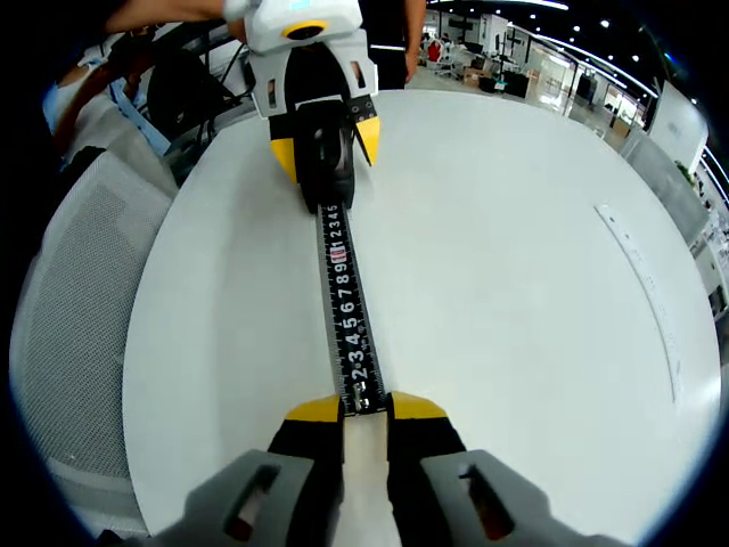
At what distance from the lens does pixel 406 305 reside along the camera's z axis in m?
0.155

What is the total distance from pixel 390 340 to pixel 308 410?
0.071 metres

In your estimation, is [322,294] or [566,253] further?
[566,253]

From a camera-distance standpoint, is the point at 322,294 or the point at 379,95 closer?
the point at 322,294

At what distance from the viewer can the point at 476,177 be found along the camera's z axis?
0.227m

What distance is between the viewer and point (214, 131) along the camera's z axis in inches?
29.01

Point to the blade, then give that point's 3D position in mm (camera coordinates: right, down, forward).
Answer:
[344, 308], at (-14, 15, 136)

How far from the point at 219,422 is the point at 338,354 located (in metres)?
0.101

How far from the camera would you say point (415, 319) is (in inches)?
5.91

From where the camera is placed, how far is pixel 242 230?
0.202 meters

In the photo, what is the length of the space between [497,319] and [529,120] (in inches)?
21.22

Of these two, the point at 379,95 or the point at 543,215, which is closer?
the point at 543,215

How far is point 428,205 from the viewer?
0.665ft

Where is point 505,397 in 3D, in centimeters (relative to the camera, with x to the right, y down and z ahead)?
(8.4, 7.1, 11.9)

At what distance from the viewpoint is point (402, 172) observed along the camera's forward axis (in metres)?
0.231

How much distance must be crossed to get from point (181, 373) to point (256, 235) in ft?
0.446

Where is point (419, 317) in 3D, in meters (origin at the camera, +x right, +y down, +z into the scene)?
(0.032, 0.023, 0.151)

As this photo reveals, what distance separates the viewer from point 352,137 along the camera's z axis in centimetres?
17.9
